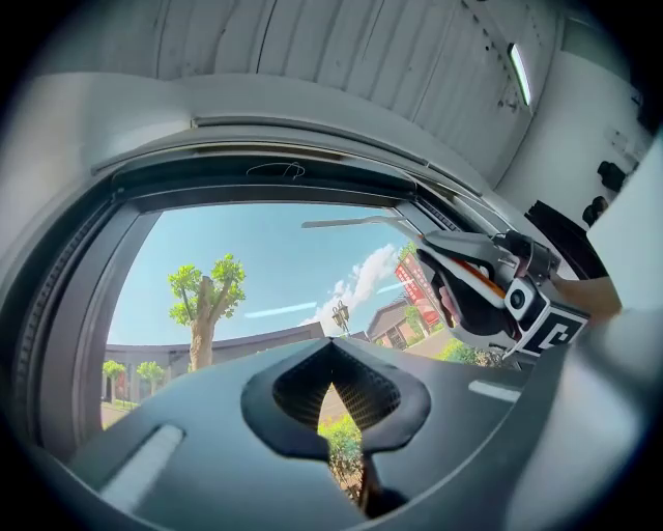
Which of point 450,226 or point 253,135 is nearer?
point 253,135

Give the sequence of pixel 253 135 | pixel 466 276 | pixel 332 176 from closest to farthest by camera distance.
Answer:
1. pixel 466 276
2. pixel 253 135
3. pixel 332 176

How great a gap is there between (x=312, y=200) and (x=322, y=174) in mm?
85

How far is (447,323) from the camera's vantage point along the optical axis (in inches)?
5.35

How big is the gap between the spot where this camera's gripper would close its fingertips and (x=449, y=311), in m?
0.11

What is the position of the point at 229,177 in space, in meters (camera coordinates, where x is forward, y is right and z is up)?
(0.235, -0.186, 0.153)

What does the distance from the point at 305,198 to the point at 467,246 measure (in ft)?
1.11

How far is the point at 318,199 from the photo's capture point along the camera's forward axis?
14.98 inches

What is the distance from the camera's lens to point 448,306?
13.4 centimetres

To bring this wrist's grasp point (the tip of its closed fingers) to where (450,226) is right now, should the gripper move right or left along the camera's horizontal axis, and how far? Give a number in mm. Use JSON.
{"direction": "right", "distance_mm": 304}

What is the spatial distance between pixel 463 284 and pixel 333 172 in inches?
12.60

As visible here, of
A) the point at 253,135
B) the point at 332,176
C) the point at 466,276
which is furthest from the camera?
the point at 332,176

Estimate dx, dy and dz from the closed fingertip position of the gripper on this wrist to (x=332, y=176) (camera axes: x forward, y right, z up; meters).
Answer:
(0.211, -0.008, 0.241)

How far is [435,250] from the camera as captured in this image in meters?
0.15

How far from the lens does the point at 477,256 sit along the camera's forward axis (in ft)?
0.40

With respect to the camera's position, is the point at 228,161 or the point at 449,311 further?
the point at 228,161

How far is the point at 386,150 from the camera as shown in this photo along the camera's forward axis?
100.2cm

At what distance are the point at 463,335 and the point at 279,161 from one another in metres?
0.38

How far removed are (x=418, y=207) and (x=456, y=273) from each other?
0.37 m

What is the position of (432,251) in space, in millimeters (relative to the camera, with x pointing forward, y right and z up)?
(153, 108, 11)

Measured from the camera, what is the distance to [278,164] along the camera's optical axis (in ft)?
0.88

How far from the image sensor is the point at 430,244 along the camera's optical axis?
0.494 feet

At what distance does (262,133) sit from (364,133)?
1005 millimetres

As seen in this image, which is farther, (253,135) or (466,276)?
(253,135)

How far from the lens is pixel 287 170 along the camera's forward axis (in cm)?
27.7

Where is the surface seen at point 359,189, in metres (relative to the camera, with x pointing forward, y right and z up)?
(0.345, 0.065, 0.170)
